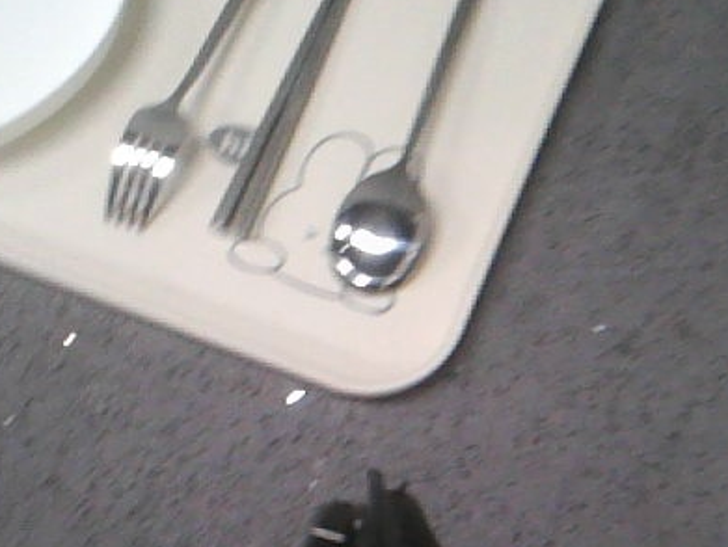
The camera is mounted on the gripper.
Operator: how far away is the point at (481, 374) from the camera in this shot
Robot: 12.9 in
Operator: Is the point at (293, 503) nearer than 7.5 in to the camera or not? (yes/no)
Robot: No
Operator: Measure the point at (226, 393) to the point at (481, 374), straight line.
Robot: 3.6 in
Operator: Can you tell me whether the point at (304, 361) or the point at (116, 108) is closer to the camera?
Robot: The point at (304, 361)
Operator: What's the camera's distance to the point at (546, 95)?
Robot: 15.1 in
Operator: what is distance of the point at (226, 393) to the camera
Robot: 12.9 in
Operator: Say the depth of the point at (522, 306).
Robot: 13.4 in
Operator: Say how far the point at (304, 361) is from the point at (522, 306).
Robot: 3.3 in
